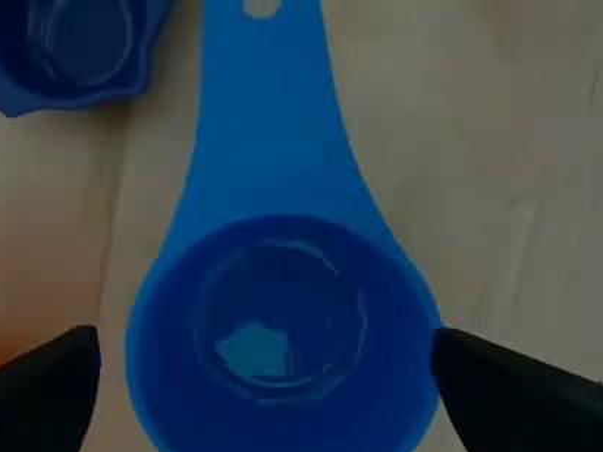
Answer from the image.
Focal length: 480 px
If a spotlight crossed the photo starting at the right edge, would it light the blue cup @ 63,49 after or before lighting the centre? after
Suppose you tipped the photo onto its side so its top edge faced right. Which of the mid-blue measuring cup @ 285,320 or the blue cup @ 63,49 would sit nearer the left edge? the mid-blue measuring cup
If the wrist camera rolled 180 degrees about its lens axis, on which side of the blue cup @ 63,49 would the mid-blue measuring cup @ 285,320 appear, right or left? left
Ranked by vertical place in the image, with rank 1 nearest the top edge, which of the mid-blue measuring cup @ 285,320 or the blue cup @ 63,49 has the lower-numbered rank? the blue cup
